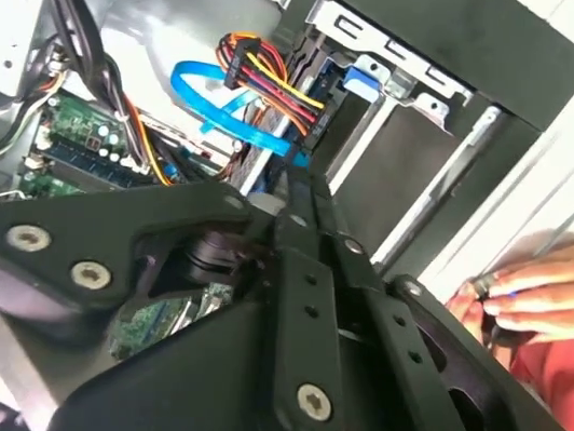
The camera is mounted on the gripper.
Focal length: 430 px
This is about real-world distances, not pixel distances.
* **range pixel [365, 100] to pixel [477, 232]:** 28.6 cm
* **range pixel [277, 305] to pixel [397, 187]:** 21.4 cm
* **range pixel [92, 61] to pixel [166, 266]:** 17.2 cm
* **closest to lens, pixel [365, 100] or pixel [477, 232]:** Pixel [365, 100]
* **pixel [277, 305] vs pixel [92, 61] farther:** Pixel [92, 61]
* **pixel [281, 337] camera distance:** 7.1 cm
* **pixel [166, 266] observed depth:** 10.2 cm
